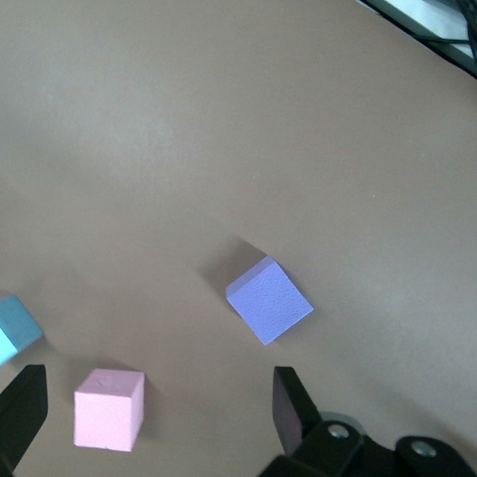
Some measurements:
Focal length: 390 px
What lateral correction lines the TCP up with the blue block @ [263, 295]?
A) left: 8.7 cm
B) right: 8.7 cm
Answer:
B
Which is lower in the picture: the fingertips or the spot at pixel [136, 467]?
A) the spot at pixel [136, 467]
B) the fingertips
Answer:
A
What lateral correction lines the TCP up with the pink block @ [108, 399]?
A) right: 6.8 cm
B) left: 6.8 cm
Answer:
B
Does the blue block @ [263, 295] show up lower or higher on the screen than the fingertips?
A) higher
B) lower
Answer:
A
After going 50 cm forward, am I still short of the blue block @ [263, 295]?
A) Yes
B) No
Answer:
B
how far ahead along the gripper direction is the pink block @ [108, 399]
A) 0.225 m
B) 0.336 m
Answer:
A
